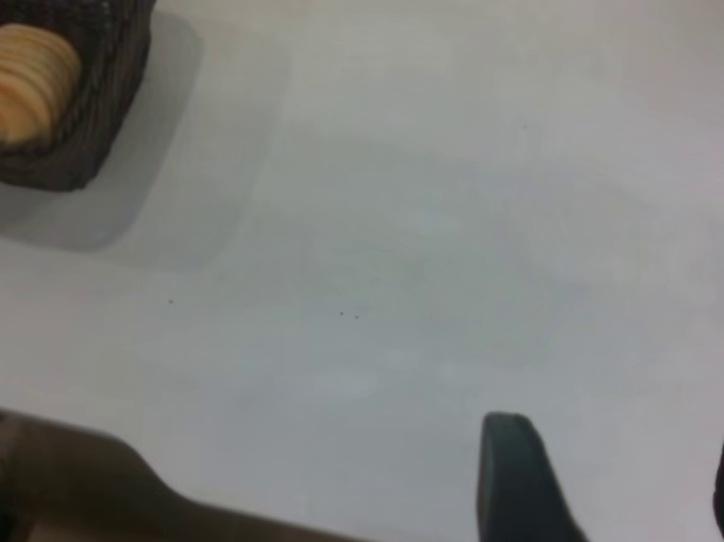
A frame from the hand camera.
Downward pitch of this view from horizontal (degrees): 64
